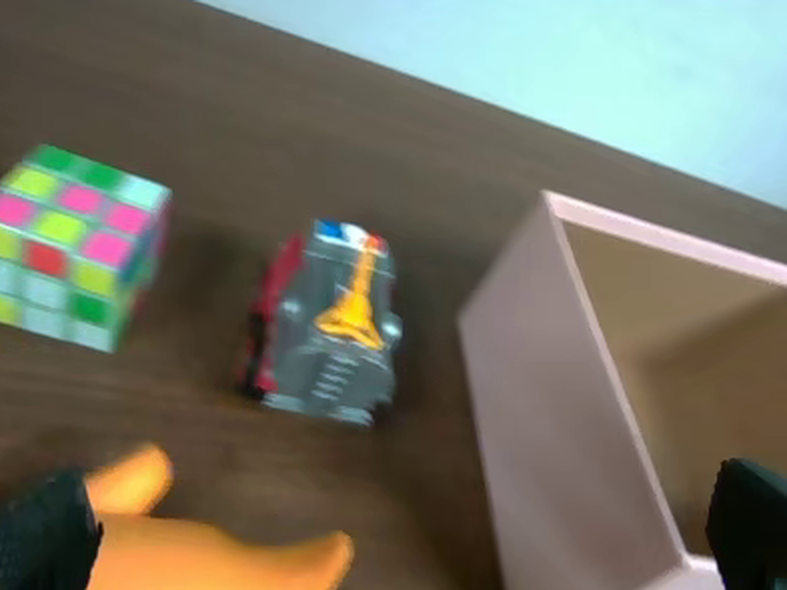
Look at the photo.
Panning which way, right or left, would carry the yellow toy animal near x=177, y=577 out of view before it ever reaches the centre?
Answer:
right
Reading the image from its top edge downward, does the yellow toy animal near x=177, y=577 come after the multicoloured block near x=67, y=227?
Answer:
yes
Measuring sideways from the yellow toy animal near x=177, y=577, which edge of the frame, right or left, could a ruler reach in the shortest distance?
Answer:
left
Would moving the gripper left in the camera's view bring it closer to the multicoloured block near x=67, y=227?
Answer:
yes
